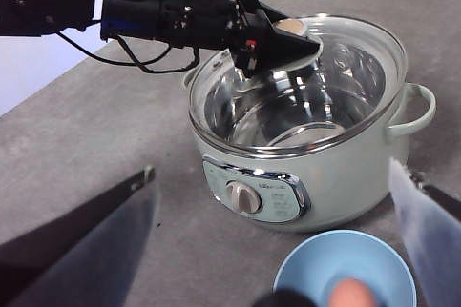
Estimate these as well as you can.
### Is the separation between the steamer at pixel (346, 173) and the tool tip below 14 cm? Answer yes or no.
no

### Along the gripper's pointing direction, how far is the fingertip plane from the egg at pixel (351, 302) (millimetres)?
164 mm

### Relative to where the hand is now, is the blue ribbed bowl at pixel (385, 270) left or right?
right

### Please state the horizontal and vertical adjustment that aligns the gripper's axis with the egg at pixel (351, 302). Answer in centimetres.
6.4 cm to the right; 22.6 cm down

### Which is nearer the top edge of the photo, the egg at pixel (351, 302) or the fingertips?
the fingertips

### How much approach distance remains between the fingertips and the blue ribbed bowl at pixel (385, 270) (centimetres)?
19.5 cm

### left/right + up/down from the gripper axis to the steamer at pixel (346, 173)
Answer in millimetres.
66 mm to the right; 145 mm down

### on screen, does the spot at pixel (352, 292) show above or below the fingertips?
below

